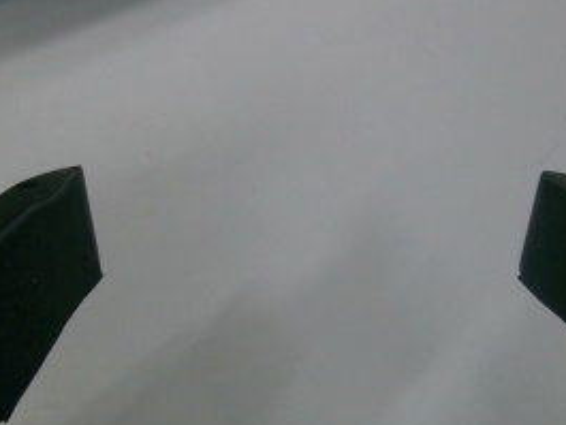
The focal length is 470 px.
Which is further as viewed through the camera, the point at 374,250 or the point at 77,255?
the point at 374,250

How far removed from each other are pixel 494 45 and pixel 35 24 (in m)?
0.216

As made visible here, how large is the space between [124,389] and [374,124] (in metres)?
0.133

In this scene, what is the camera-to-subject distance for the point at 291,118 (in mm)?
187

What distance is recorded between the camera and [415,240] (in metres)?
0.162

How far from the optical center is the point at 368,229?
0.535ft

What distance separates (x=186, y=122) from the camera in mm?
181

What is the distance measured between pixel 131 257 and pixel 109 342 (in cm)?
2.8

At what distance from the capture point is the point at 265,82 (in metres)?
0.197

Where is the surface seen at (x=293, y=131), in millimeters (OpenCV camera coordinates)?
(4, -32, 184)

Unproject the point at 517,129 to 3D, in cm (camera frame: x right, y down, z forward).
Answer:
(10.0, -3.6, 19.7)

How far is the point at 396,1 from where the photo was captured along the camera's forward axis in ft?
0.783

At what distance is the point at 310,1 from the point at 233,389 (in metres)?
0.189

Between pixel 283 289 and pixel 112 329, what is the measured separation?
0.052 m

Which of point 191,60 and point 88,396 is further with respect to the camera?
point 191,60

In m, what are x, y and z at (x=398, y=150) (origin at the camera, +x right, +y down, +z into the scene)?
(0.046, -0.025, 0.184)

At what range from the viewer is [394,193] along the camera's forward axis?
6.78 inches

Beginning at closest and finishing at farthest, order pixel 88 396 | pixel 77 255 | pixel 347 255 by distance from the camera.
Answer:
1. pixel 77 255
2. pixel 88 396
3. pixel 347 255

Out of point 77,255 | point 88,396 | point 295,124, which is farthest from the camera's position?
point 295,124

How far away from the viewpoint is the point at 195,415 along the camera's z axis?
0.414 feet

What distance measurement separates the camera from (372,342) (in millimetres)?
142

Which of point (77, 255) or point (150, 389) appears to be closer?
point (77, 255)
